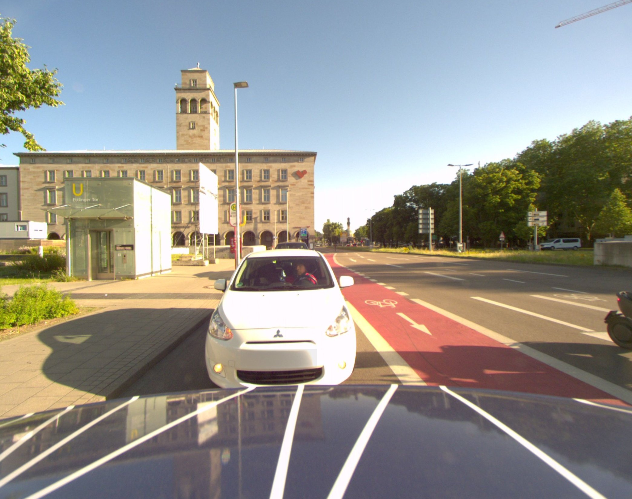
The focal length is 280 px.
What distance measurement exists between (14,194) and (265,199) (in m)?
52.8

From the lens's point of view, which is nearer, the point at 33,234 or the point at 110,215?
the point at 110,215

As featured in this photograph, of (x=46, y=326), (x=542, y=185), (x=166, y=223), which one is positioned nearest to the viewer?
(x=46, y=326)

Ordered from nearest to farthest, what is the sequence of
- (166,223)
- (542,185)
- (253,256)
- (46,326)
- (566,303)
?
(46,326) → (566,303) → (166,223) → (253,256) → (542,185)

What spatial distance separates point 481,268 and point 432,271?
10.2 feet

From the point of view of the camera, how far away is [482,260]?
66.2 feet

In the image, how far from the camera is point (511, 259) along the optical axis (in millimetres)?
18532

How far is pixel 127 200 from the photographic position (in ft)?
35.6

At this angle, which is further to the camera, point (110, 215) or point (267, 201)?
point (267, 201)

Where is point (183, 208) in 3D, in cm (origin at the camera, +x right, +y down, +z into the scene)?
(-2686, -824, 5411)

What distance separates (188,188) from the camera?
177ft

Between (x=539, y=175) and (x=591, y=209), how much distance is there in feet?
35.3

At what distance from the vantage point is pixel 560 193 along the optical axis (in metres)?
57.1

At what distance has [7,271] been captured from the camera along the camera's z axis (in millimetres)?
13308

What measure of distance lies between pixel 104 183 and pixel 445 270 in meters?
16.4

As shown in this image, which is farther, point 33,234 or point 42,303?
point 33,234

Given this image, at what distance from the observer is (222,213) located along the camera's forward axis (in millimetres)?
54704

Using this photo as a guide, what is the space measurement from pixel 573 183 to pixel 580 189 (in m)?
1.52

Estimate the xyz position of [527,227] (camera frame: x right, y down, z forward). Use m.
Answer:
(27.16, -2.86, 37.25)

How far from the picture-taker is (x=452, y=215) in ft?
183

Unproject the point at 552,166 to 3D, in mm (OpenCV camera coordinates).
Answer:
(53081, -18727, 65133)

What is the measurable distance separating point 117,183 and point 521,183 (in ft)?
224

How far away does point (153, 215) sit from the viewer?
1249cm
